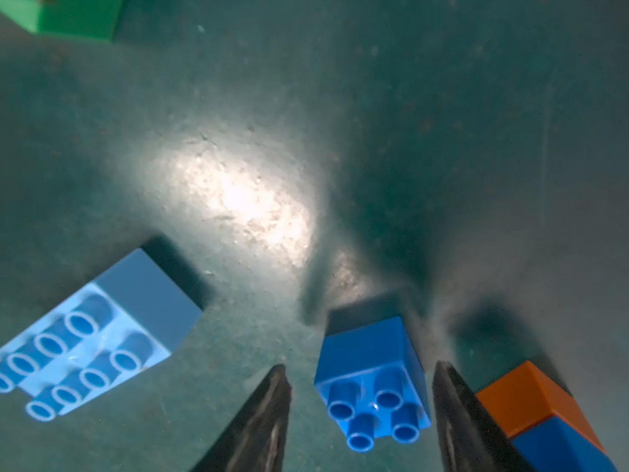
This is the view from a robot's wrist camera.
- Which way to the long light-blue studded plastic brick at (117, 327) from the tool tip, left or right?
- left
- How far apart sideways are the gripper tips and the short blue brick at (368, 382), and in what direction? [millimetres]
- 4 millimeters to the right
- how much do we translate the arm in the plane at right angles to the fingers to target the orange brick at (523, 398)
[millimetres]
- 62 millimeters to the right and 13 millimeters down
